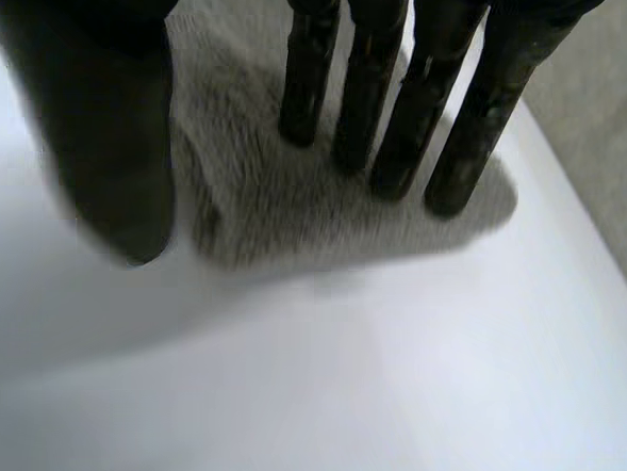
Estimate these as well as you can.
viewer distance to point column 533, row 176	52.9 cm
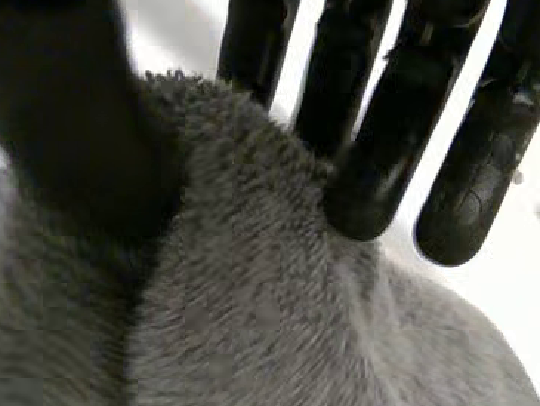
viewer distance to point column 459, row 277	51.7 cm
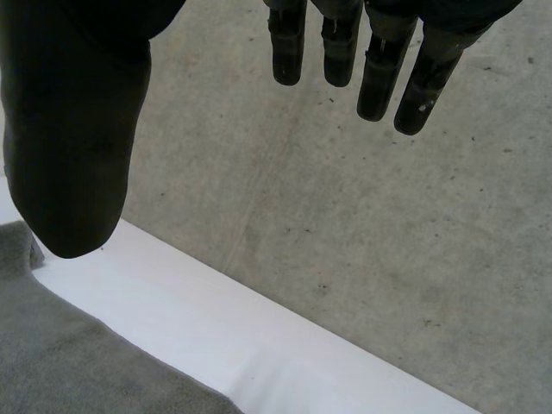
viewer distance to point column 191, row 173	76.8 cm
